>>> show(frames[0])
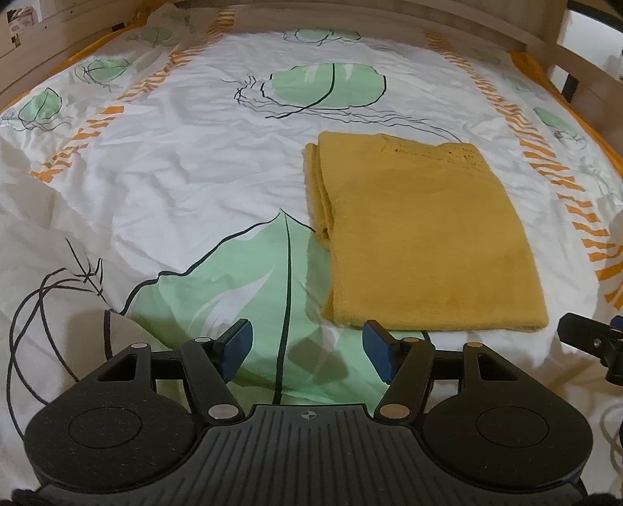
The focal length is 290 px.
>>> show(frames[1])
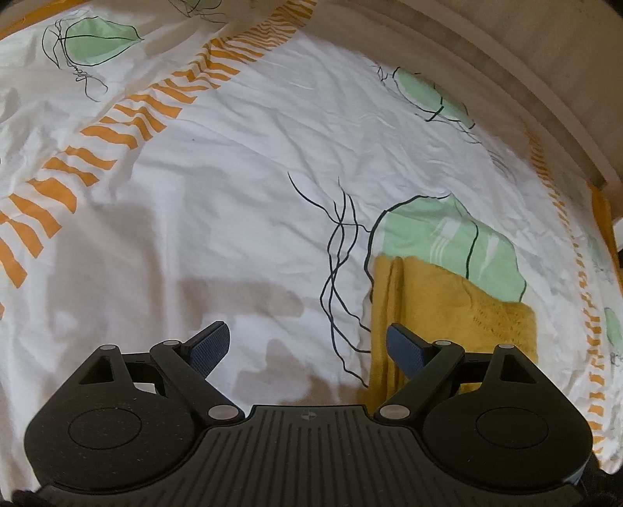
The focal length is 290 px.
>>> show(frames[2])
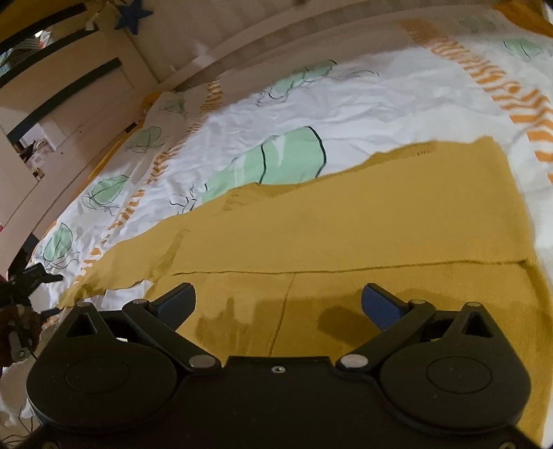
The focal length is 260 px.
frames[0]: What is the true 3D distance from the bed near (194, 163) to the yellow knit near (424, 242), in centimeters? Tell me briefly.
The distance is about 24.8 centimetres.
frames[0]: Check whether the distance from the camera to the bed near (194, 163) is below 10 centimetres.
No
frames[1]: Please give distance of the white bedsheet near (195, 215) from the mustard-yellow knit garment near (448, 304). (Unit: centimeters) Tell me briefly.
About 24.2 centimetres, straight-line.
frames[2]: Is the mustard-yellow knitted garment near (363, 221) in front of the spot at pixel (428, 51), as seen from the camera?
Yes
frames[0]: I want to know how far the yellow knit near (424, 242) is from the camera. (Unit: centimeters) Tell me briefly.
The camera is 22.3 centimetres from the yellow knit near (424, 242).
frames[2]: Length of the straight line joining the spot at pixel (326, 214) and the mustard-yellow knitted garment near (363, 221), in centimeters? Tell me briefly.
~3.8 centimetres
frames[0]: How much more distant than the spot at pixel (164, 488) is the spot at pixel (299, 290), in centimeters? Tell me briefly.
by 16.6 centimetres
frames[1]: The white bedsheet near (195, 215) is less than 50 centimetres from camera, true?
Yes
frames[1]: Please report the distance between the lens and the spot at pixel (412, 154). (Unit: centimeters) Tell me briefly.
About 37.4 centimetres.
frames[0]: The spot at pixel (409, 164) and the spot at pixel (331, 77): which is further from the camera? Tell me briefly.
The more distant is the spot at pixel (331, 77).
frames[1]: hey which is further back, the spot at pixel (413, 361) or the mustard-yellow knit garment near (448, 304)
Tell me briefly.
My answer is the mustard-yellow knit garment near (448, 304).
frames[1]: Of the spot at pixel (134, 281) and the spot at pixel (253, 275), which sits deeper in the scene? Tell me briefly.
The spot at pixel (253, 275), by depth.
